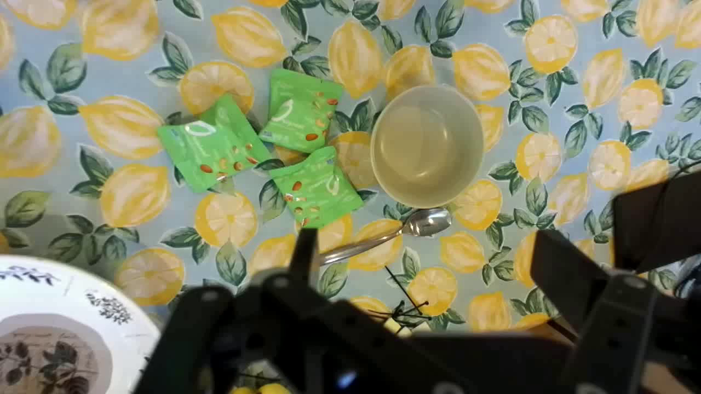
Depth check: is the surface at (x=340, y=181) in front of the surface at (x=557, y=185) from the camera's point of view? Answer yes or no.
yes

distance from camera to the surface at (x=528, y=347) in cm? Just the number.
9.3

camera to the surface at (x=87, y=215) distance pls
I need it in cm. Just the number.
46.5

